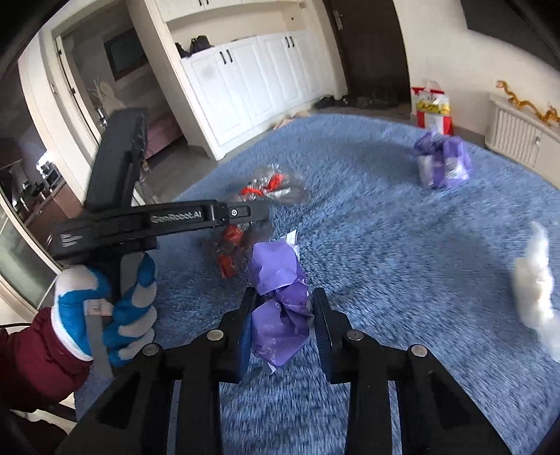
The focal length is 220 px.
The point at (181, 252) lies at roughly 213 mm from the camera.
Between the point at (110, 236) and the point at (287, 97), the one more in the foreground is the point at (110, 236).
Measured from the camera, the point at (459, 275) is 110 mm away.
The camera sees the point at (178, 253) at a depth of 212 mm.
The real-world distance between the point at (305, 131) and the point at (459, 275) is approximately 312 mm.
From where the picture was taken, the point at (220, 148) is about 1675 mm away.
The direct distance between the point at (287, 97) and the point at (178, 253) works out to 2144 mm.
The estimated distance from the point at (220, 148) to the point at (181, 252) is 1717 mm.
